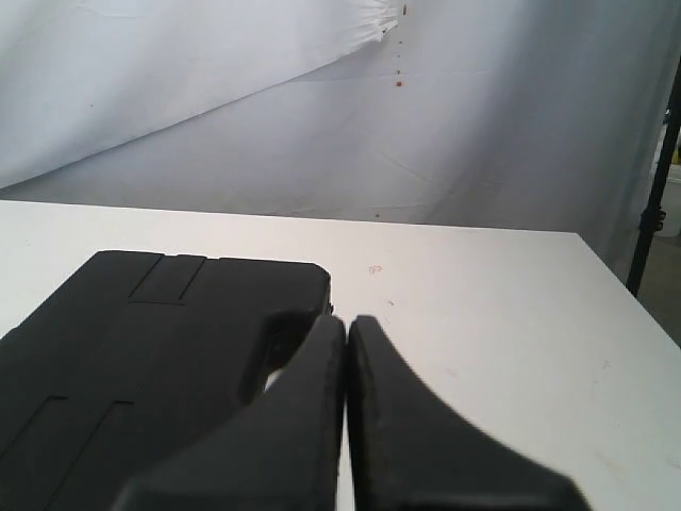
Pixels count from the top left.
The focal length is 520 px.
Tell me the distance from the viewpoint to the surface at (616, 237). 1.103 metres
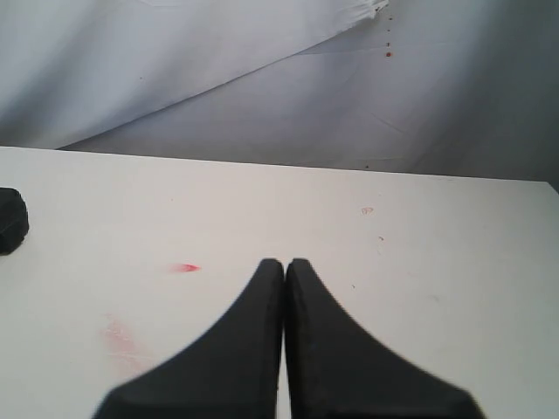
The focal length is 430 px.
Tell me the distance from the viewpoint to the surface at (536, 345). 0.384 metres
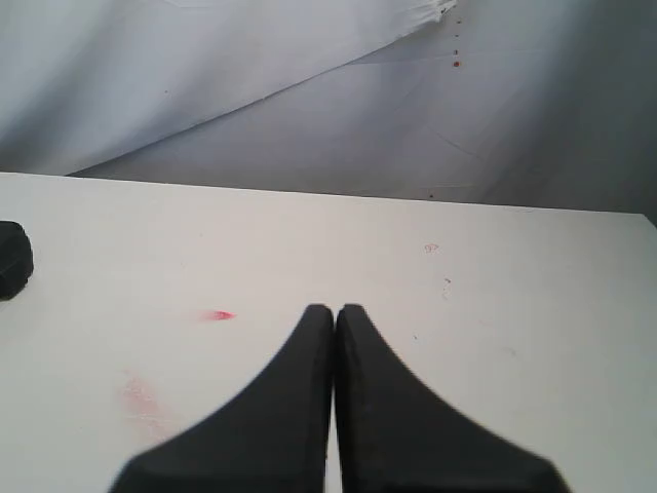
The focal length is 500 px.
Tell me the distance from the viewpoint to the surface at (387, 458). 0.056 metres
